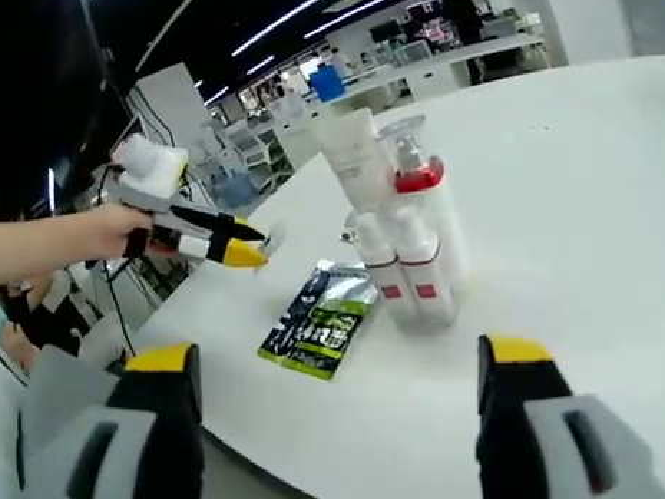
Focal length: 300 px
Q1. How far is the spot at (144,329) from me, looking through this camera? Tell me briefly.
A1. The camera is 0.508 m from the spot at (144,329).

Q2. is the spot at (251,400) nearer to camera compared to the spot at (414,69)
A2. Yep

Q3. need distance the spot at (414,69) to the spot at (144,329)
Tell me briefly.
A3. Just about 2.502 m.

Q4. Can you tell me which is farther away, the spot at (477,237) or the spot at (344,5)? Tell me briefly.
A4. I'd go with the spot at (344,5).

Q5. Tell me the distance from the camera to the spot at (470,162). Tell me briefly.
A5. I'd estimate 0.459 m.

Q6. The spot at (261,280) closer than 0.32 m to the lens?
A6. Nope

